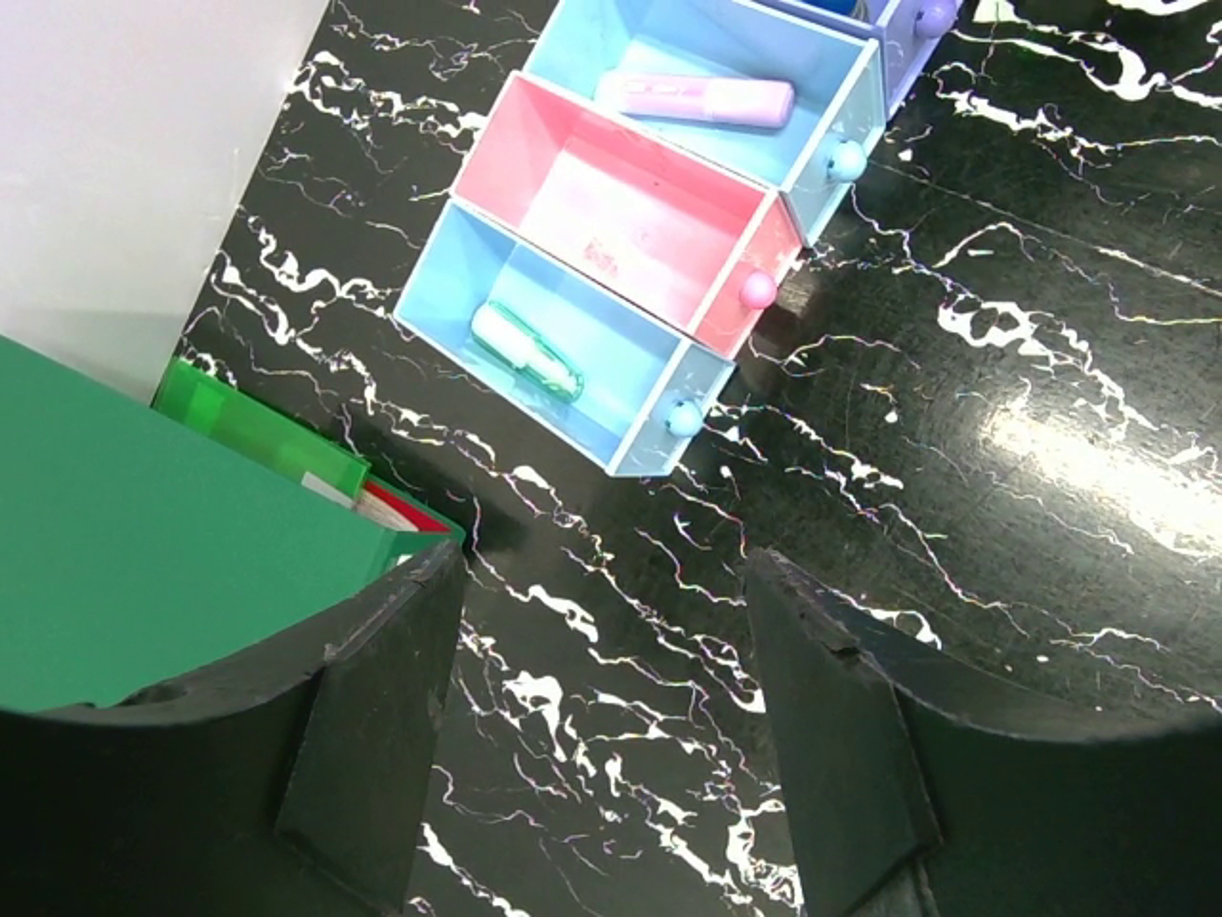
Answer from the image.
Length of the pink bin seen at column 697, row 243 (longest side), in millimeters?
roughly 180 millimeters

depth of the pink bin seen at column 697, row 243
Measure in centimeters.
roughly 42.0 centimeters

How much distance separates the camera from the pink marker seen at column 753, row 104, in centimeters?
roughly 39.5 centimeters

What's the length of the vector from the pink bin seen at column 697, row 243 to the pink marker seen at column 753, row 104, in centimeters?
roughly 7.7 centimeters

